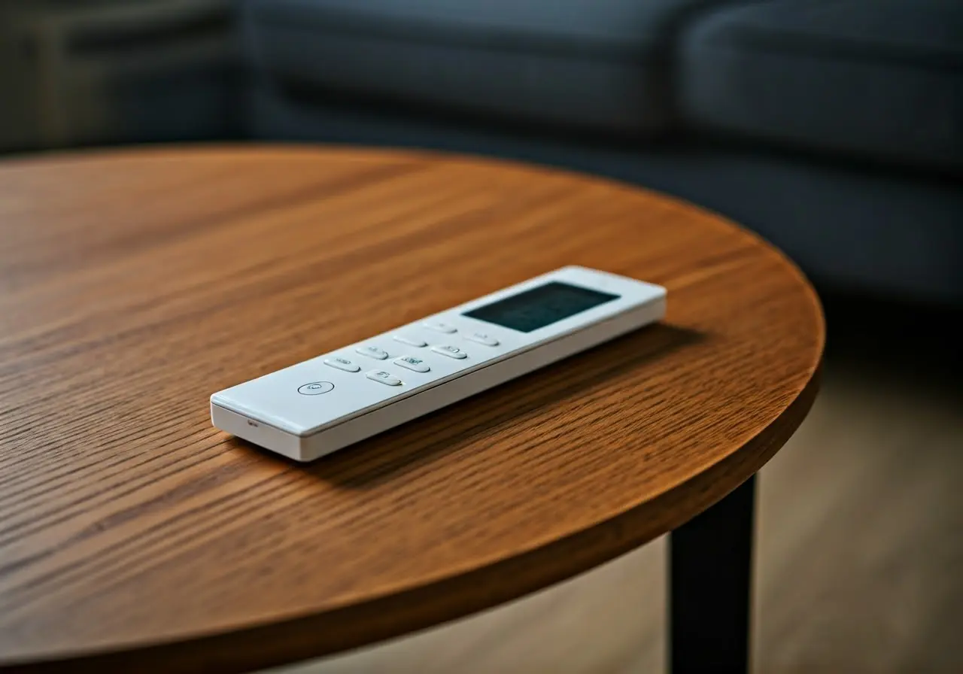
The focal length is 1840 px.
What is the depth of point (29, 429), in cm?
56.1
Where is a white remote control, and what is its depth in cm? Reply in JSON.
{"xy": [434, 363], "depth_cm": 57.0}
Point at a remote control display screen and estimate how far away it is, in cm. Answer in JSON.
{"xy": [539, 306], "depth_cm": 62.5}
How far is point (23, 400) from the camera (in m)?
0.582
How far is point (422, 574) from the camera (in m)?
0.478
